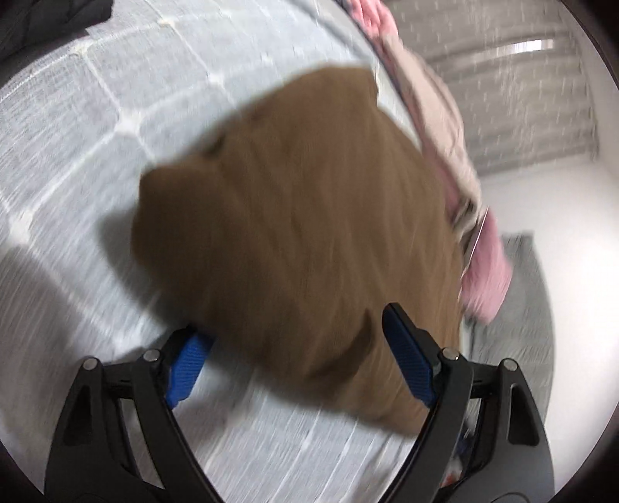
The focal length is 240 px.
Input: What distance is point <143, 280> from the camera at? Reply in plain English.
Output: About 7.7cm.
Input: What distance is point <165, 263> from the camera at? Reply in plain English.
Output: About 7.5cm.
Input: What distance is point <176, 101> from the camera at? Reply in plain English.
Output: About 9.4cm.
